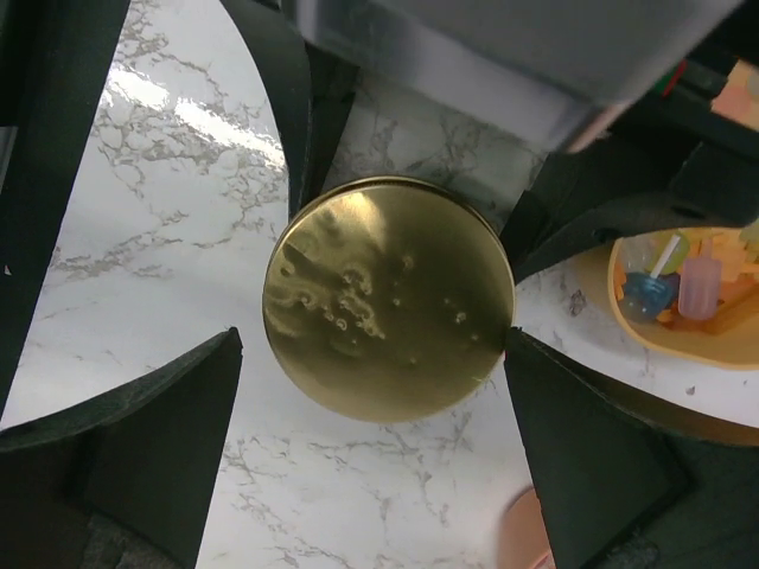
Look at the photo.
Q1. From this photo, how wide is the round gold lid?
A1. 7.9 cm.

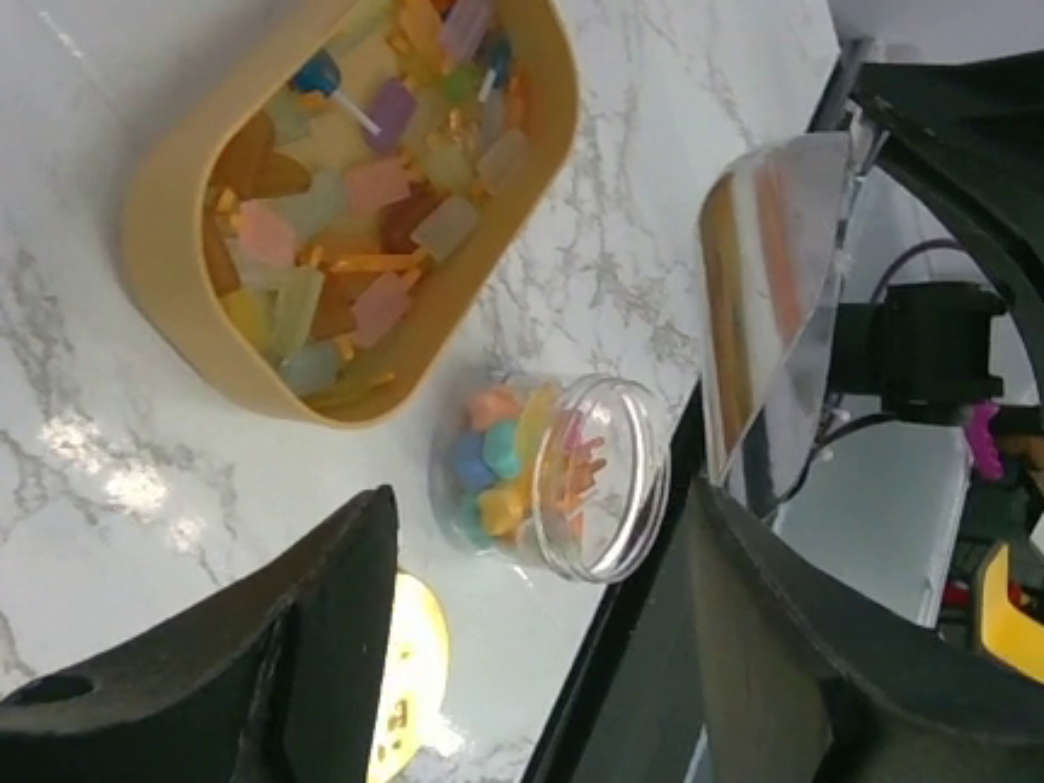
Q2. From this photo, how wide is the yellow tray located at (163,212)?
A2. 10.7 cm.

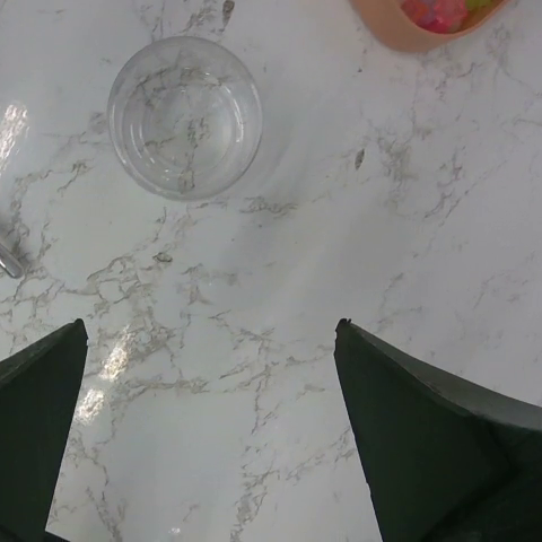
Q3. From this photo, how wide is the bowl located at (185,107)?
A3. 9.8 cm.

